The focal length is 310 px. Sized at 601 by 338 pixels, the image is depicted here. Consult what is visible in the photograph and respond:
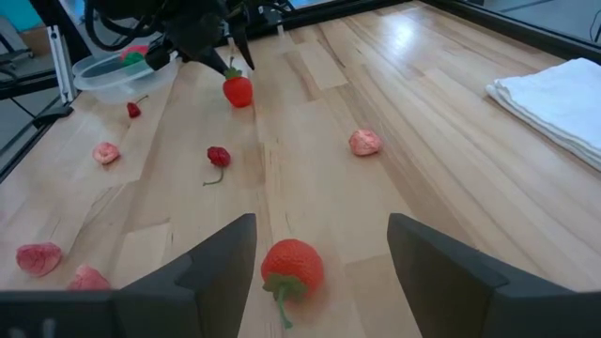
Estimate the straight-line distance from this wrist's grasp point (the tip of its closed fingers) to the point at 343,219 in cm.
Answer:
13.9

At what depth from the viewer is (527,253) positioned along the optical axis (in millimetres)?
196

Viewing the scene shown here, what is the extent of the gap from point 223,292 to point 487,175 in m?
0.254

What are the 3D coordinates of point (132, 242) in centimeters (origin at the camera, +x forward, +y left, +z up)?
(26.7, 14.5, -6.3)

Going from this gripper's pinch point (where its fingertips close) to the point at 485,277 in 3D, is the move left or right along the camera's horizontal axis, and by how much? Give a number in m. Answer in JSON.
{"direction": "right", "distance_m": 0.028}

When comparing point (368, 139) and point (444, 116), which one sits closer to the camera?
point (368, 139)

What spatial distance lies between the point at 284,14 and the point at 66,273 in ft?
1.988

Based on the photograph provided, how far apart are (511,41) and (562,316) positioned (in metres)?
0.509

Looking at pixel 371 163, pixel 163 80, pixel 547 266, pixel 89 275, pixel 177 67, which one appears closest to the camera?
pixel 547 266

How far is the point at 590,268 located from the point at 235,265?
22.2 centimetres

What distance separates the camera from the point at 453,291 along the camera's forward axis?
2.76 inches

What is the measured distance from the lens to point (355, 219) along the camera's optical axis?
9.54 inches

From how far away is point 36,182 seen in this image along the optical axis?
14.62 inches

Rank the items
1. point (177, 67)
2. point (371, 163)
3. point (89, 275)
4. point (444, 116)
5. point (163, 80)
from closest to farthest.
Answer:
point (89, 275) < point (371, 163) < point (444, 116) < point (163, 80) < point (177, 67)

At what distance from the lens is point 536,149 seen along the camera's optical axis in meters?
0.263

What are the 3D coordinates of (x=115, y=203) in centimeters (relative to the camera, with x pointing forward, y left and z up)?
(31.3, 18.7, -3.3)

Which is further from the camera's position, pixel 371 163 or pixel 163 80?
pixel 163 80

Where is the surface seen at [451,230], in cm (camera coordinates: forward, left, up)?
(21.8, -11.1, -4.3)

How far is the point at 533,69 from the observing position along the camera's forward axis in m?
0.363

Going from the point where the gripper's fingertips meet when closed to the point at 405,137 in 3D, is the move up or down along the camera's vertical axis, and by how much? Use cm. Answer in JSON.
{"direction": "up", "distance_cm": 5.3}

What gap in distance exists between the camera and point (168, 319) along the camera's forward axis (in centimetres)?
4.7

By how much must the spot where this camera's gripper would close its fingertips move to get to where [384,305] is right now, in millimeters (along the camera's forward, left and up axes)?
(79, -44, -65)

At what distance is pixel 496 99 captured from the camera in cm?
32.5

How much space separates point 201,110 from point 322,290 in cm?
32.8

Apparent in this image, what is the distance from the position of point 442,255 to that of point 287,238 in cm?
17.5

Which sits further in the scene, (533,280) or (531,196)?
(531,196)

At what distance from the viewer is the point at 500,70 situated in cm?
37.3
